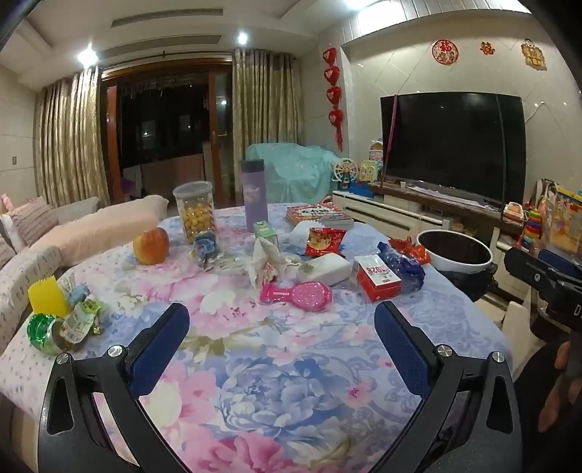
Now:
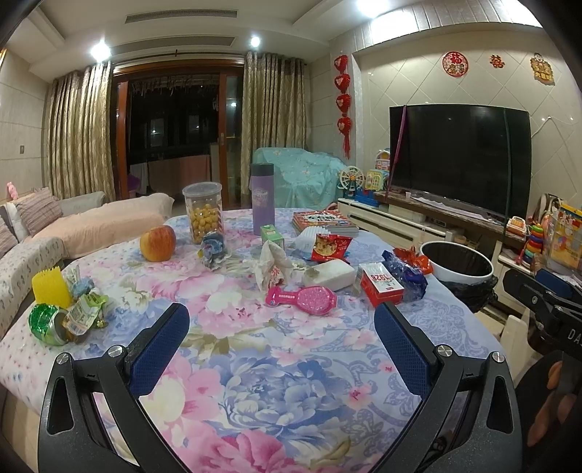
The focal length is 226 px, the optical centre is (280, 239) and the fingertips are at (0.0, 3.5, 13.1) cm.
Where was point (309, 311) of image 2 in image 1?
[304, 307]
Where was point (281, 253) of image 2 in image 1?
[274, 249]
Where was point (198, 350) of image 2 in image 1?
[193, 352]
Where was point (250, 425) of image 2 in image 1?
[247, 427]
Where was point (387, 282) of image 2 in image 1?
[383, 275]
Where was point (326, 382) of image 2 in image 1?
[323, 381]
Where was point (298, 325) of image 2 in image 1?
[294, 322]
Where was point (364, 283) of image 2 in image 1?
[360, 276]
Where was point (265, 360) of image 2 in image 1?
[261, 360]
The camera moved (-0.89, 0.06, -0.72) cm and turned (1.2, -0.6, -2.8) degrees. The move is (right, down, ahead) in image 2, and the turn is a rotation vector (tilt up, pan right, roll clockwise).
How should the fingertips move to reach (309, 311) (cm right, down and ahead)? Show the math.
Same point in image 1: (304, 307)
Lens distortion: small
Corrected for the turn = (304, 307) rotated by (-1.2, 0.6, 2.8) degrees = (303, 313)
Parallax in x = 303 − 309 = -6 px, too small to triangulate
Estimated depth ≈ 30.5 cm
Right of the camera ≈ 4.1 cm
Down from the camera ≈ 10.1 cm
Offset = (right, down, depth) − fingertips = (4.1, 10.1, 30.5) − (0.0, 3.5, 13.1) = (4.1, 6.6, 17.4) cm
Between the fingers? no
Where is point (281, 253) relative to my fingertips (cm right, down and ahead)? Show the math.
Same point in image 1: (274, 249)
Lens distortion: small
Corrected for the turn = (274, 249) rotated by (-1.2, 0.6, 2.8) degrees = (276, 253)
Parallax in x = 276 − 281 = -5 px, too small to triangulate
Estimated depth ≈ 36.9 cm
Right of the camera = (x − centre x) × depth ÷ focal length = (281 − 280) × 36.9 ÷ 226 = 0.2 cm
Down from the camera = (y − centre y) × depth ÷ focal length = (253 − 239) × 36.9 ÷ 226 = 2.3 cm
Offset = (right, down, depth) − fingertips = (0.2, 2.3, 36.9) − (0.0, 3.5, 13.1) = (0.2, -1.2, 23.8) cm
Between the fingers? no
